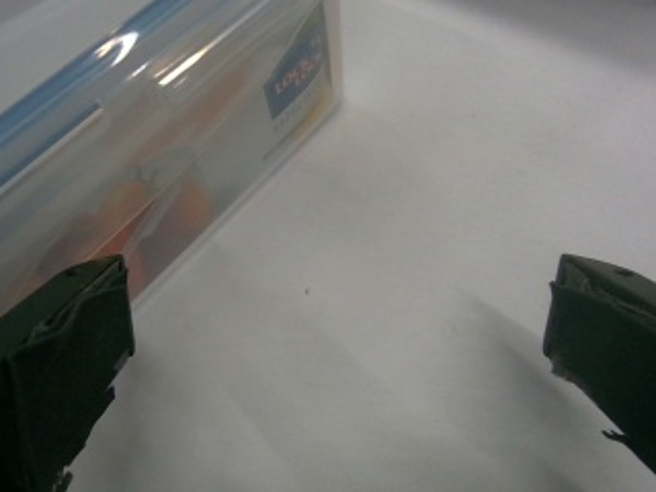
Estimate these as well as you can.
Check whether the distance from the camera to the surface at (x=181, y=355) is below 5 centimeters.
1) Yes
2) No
2
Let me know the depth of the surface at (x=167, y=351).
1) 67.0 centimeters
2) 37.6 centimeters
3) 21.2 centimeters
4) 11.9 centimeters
4
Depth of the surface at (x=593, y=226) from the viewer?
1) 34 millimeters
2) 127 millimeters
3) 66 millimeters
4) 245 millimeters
2
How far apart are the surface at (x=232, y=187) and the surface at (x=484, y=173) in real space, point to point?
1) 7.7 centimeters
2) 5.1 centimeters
1
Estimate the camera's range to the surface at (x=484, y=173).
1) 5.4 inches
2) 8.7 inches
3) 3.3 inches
1
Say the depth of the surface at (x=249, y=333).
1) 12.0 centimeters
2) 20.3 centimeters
1
